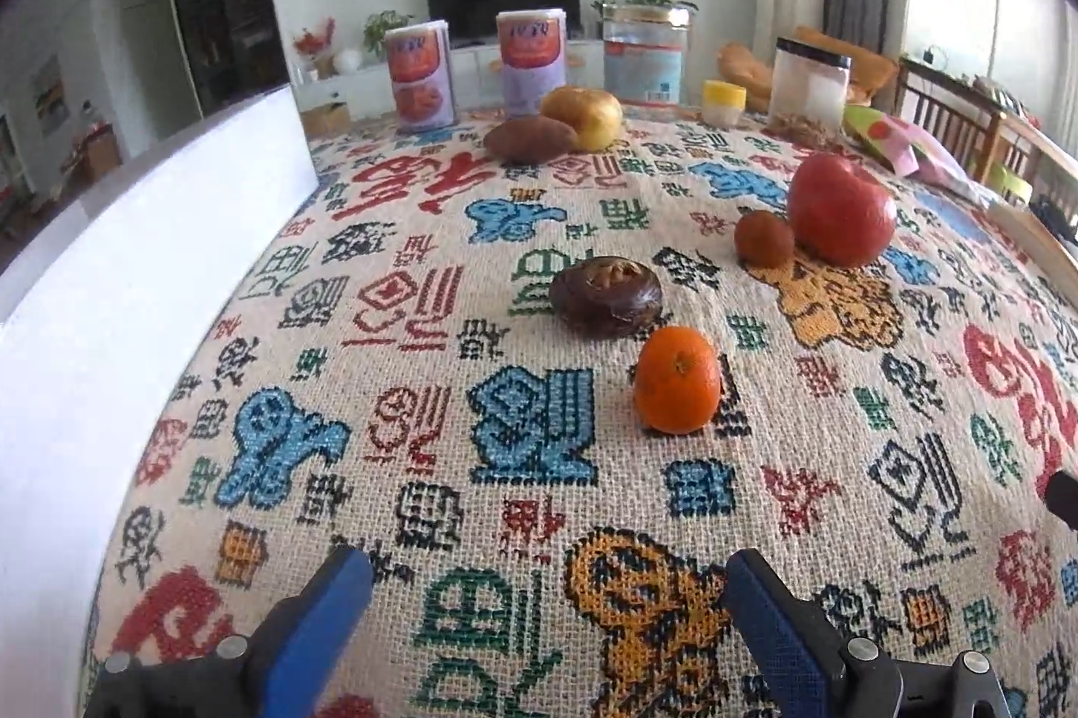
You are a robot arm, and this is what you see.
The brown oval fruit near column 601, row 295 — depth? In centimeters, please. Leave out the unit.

16.0

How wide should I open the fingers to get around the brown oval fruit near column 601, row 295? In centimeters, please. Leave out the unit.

4.3

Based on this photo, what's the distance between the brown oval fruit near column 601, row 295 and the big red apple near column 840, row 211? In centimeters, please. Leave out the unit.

14.3

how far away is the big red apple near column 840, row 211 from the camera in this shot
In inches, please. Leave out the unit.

7.0

